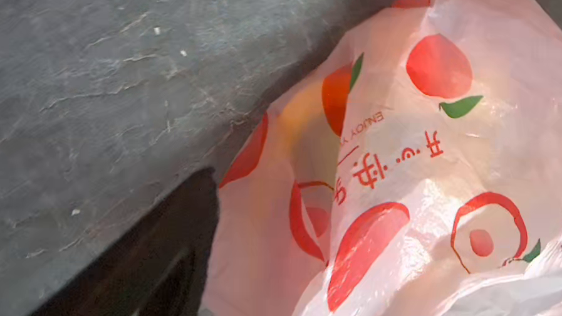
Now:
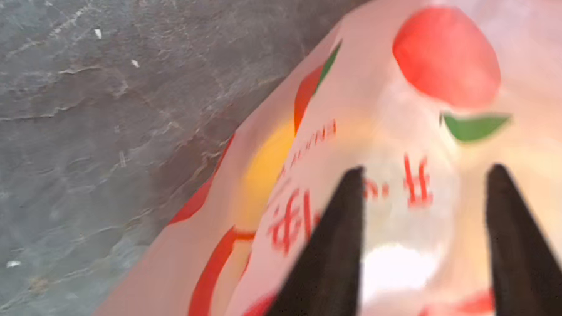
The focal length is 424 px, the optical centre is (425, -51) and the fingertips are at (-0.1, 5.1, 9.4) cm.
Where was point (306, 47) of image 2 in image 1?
[311, 42]
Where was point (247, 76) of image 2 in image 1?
[267, 62]
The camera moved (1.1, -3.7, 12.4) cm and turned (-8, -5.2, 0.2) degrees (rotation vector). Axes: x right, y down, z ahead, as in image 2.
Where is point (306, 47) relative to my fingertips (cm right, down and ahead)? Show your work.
Match in image 1: (311, 42)
Lens distortion: small
Corrected for the turn = (311, 42) rotated by (8, 5.2, -0.2) degrees = (354, -20)
Parallax in y = -20 - 47 = -67 px
Pixels from centre = -20 - (-51) = 31 px
Depth = (focal length · move down - pixels from centre · move ahead) / parallax = (424 · (-3.7) - 31 · 12.4) / (-67) = (-1568.8 - 384.4) / (-67) = -1953.2 / (-67) = 29.2 cm
Right of the camera ≈ -8.2 cm
Down from the camera ≈ 6.3 cm
From the fingertips = (right, down, depth) - fingertips = (-8.2, 6.3, 29.2) - (-0.1, 5.1, 9.4) = (-8.1, 1.2, 19.8) cm
Is that point where the fingertips would close? no
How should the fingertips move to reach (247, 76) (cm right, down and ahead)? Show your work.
Match in image 1: (267, 62)
Lens distortion: small
Corrected for the turn = (267, 62) rotated by (8, 5.2, -0.2) degrees = (313, -1)
Parallax in y = -1 - 76 = -77 px
Pixels from centre = -1 - (-51) = 50 px
Depth = (focal length · move down - pixels from centre · move ahead) / parallax = (424 · (-3.7) - 50 · 12.4) / (-77) = (-1568.8 - 620) / (-77) = -2188.8 / (-77) = 28.4 cm
Right of the camera ≈ -11.9 cm
Down from the camera ≈ 7.9 cm
From the fingertips = (right, down, depth) - fingertips = (-11.9, 7.9, 28.4) - (-0.1, 5.1, 9.4) = (-11.8, 2.8, 19.0) cm
Is that point where the fingertips would close? no
